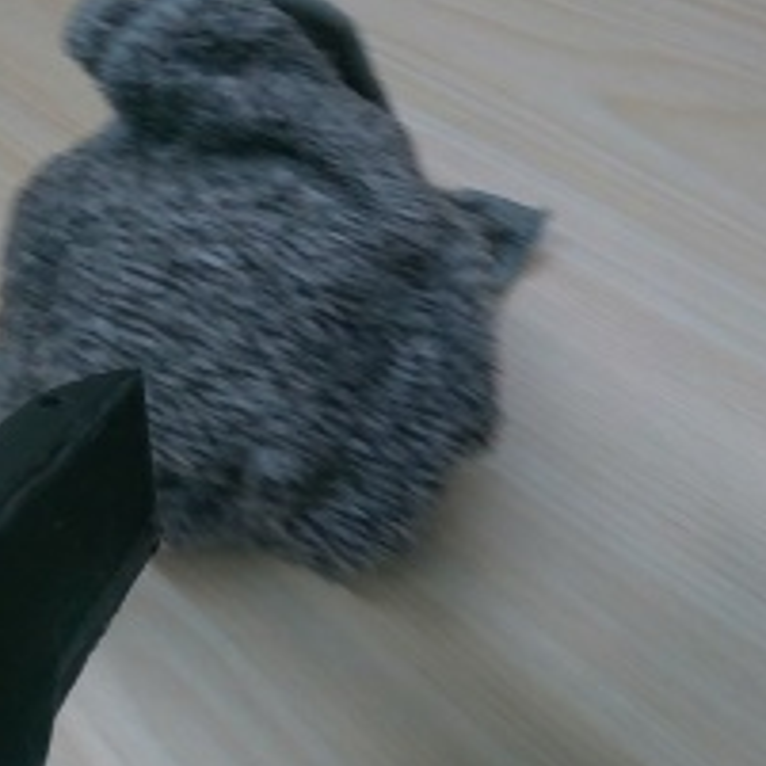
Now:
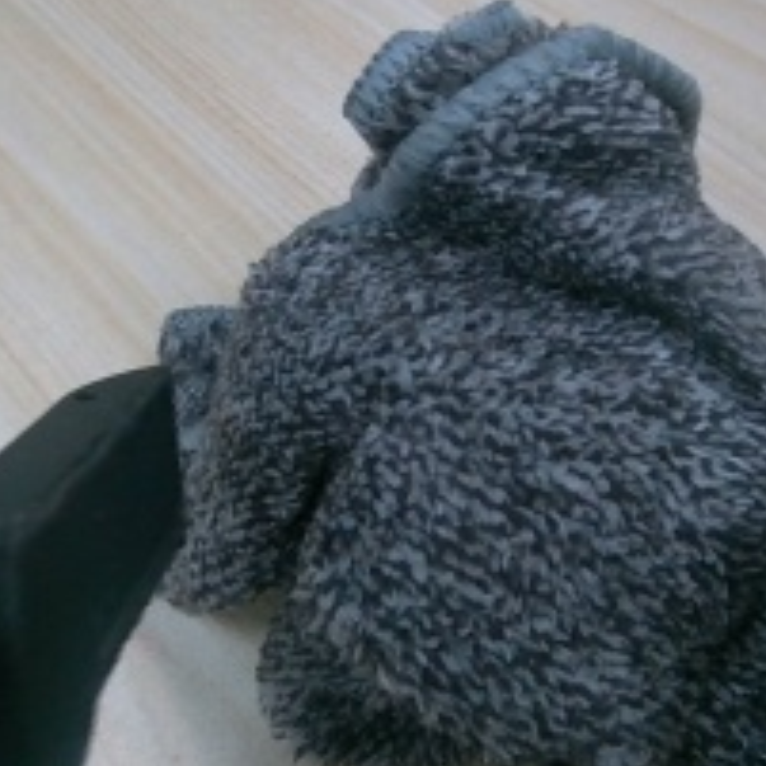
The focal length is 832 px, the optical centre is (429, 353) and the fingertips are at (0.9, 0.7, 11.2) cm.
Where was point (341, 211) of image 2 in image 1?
[94, 139]
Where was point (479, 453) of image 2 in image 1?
[143, 246]
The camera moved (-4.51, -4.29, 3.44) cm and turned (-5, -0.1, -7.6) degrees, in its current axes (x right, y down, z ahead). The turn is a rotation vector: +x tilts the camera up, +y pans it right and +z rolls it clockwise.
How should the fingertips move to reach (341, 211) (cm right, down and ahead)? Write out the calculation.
Same point in image 1: (94, 139)
Lens distortion: small
With the camera's turn undone = (94, 139) rotated by (5, 0.1, 7.6) degrees = (123, 16)
Disparity in x = 123 - 341 = -218 px
Pixels from centre = 123 - 429 = -306 px
Depth = (focal length · move right - pixels from centre · move ahead) / disparity = (832 · (-4.51) - (-306) · 3.44) / (-218) = (-3752.32 - (-1052.64)) / (-218) = -2699.68 / (-218) = 12.4 cm
Right of the camera = (x - centre x) · depth / focal length = (341 - 429) · 12.4 / 832 = -1.3 cm
Down from the camera = (y - centre y) · depth / focal length = (211 - 353) · 12.4 / 832 = -2.1 cm
Offset = (right, down, depth) - fingertips = (-1.3, -2.1, 12.4) - (0.9, 0.7, 11.2) = (-2.2, -2.8, 1.2) cm
If I closed now, would that point be between the fingertips? no
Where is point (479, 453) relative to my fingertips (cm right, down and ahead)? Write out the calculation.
Same point in image 1: (143, 246)
Lens distortion: small
With the camera's turn undone = (143, 246) rotated by (5, 0.1, 7.6) degrees = (162, 134)
Disparity in y = 134 - 453 = -319 px
Pixels from centre = 134 - 353 = -219 px
Depth = (focal length · move down - pixels from centre · move ahead) / disparity = (832 · (-4.29) - (-219) · 3.44) / (-319) = (-3569.28 - (-753.36)) / (-319) = -2815.92 / (-319) = 8.8 cm
Right of the camera = (x - centre x) · depth / focal length = (479 - 429) · 8.8 / 832 = 0.5 cm
Down from the camera = (y - centre y) · depth / focal length = (453 - 353) · 8.8 / 832 = 1.1 cm
Offset = (right, down, depth) - fingertips = (0.5, 1.1, 8.8) - (0.9, 0.7, 11.2) = (-0.4, 0.4, -2.4) cm
If I closed now, would that point be between the fingertips? yes
